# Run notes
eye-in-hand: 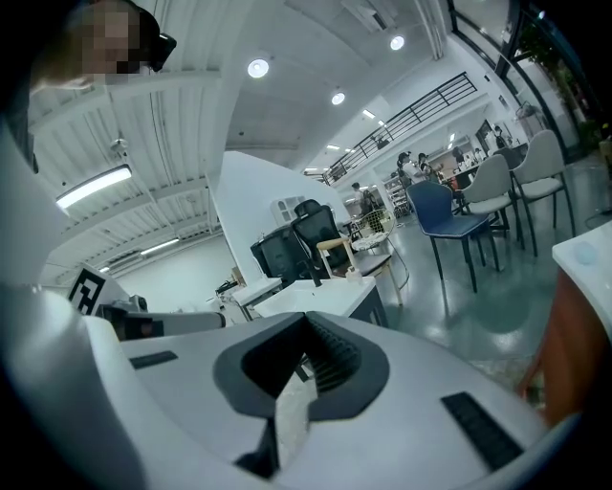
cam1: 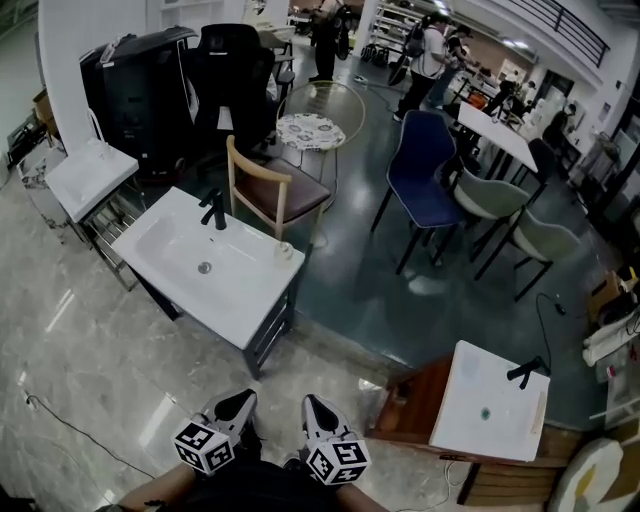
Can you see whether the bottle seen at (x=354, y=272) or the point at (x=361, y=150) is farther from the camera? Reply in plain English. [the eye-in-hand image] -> My answer is the point at (x=361, y=150).
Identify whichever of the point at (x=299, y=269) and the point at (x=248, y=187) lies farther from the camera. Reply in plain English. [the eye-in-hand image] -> Probably the point at (x=248, y=187).
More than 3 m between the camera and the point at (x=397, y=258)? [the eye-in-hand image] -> no
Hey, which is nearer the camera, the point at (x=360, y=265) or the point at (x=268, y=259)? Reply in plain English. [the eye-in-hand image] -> The point at (x=360, y=265) is closest.
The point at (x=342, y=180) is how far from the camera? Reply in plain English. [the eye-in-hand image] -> Approximately 5.83 m.
